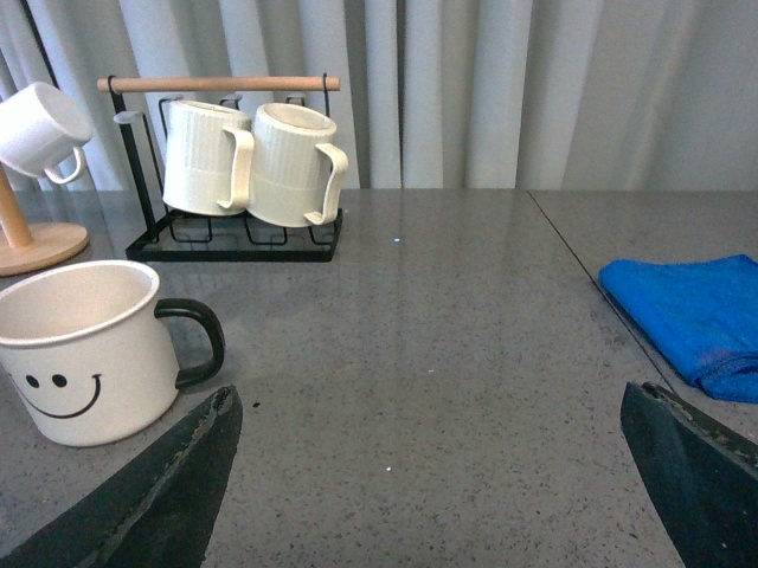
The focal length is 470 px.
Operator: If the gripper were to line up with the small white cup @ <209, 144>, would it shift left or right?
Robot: Left, no doubt.
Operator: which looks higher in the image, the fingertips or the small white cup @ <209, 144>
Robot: In the image, the small white cup @ <209, 144> appears higher than the fingertips.
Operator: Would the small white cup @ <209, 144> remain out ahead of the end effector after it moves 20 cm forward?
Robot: yes
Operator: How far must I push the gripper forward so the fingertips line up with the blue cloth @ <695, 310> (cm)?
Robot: 24.9 cm in the pointing direction.
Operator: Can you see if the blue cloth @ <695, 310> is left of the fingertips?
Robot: no
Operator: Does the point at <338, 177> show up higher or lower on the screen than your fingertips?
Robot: The point at <338, 177> is higher in the 2D image.
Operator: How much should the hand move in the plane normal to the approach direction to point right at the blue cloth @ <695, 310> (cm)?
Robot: The gripper should go 25.1 cm to the right and 13.8 cm down.
